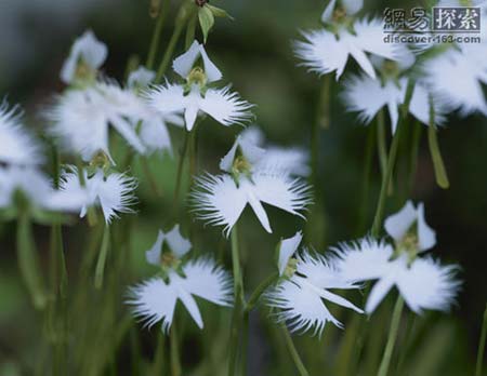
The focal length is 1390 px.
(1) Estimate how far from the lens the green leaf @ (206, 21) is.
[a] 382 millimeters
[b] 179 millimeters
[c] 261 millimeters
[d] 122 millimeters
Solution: a
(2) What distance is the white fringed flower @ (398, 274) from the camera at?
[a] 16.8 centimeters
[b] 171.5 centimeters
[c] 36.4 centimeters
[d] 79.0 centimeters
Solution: c
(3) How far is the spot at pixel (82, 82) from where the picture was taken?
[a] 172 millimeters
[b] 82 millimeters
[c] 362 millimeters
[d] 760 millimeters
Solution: c
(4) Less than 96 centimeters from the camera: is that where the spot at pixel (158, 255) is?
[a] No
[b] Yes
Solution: b
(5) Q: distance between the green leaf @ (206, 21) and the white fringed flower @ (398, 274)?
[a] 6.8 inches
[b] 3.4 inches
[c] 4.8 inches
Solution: b
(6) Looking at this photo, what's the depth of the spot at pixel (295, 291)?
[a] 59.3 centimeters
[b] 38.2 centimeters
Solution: b
